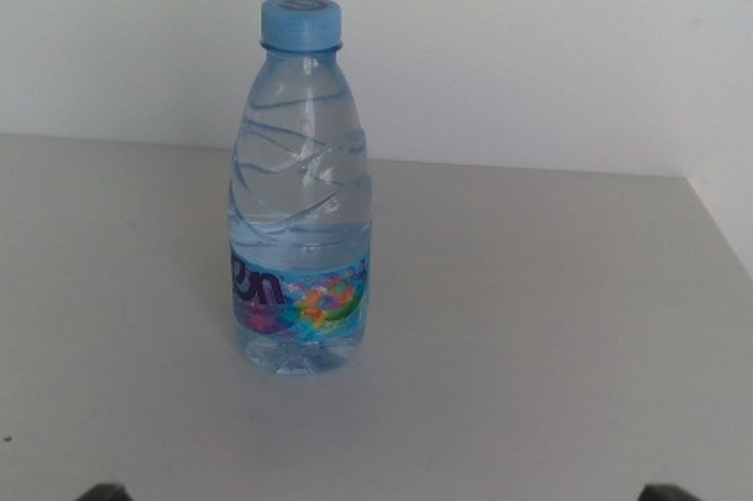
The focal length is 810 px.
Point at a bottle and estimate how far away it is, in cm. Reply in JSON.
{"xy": [299, 176], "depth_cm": 33.5}
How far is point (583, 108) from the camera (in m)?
0.599
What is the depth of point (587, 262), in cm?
50.8
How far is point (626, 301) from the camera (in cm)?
46.7
